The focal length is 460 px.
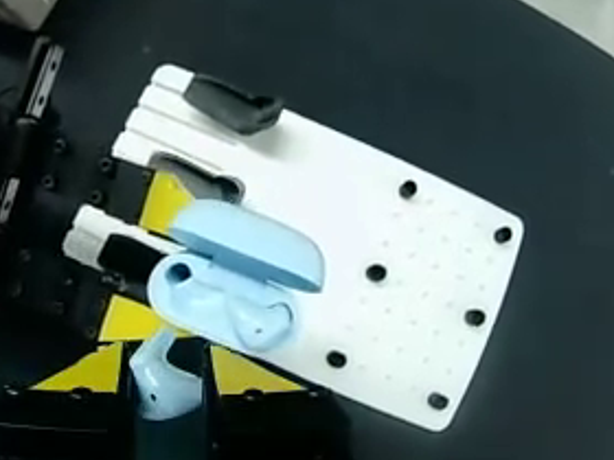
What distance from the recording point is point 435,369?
303 mm

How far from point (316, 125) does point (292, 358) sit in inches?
6.21

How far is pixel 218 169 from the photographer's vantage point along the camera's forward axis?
0.308 metres

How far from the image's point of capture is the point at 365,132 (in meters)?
0.331

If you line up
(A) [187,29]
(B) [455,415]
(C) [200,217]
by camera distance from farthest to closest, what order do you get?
1. (A) [187,29]
2. (B) [455,415]
3. (C) [200,217]

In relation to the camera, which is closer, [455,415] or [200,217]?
[200,217]

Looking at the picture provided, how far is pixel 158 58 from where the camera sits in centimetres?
32.5

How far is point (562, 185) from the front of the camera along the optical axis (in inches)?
13.46

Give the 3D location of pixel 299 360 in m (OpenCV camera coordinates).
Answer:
(-0.002, 0.085, 0.295)

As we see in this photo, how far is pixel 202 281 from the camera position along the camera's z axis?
14.0 cm

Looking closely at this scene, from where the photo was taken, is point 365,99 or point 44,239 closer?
point 44,239

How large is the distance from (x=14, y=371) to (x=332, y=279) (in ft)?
0.775

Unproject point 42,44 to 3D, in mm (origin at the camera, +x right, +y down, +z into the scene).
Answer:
(-99, -72, 146)

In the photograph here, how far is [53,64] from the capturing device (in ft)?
0.506

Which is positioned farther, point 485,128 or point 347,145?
point 485,128

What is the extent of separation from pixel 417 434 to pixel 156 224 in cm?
25.4

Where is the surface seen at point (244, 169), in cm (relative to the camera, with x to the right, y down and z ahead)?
(-4.2, -4.1, 31.0)

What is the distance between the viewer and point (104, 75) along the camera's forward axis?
0.319 m

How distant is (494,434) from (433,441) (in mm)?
52

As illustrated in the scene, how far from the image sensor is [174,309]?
139 millimetres

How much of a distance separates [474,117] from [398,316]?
0.163 meters

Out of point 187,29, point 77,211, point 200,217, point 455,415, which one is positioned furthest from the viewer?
point 187,29
